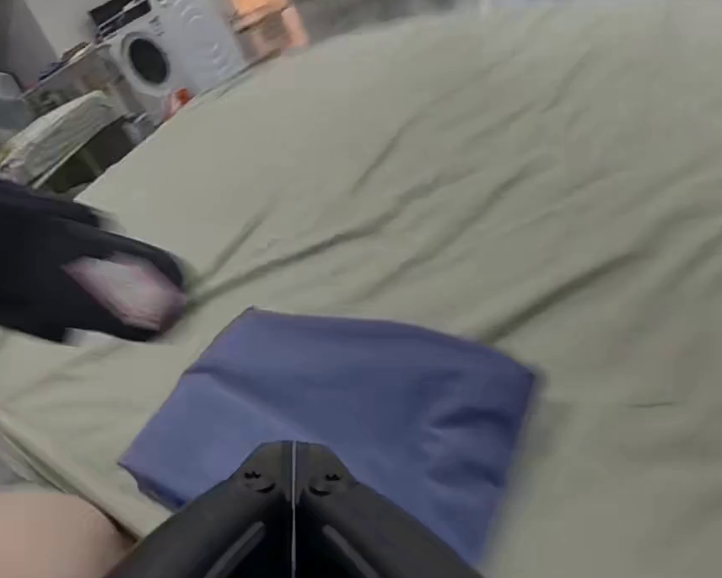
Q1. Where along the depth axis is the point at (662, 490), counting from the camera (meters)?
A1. 0.20 m

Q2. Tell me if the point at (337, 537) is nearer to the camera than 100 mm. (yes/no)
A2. Yes

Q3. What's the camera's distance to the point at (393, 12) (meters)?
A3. 3.43 m

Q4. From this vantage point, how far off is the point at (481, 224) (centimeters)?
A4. 40 cm

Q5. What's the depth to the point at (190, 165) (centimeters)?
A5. 77 cm

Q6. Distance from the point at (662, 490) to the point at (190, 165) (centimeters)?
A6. 79 cm

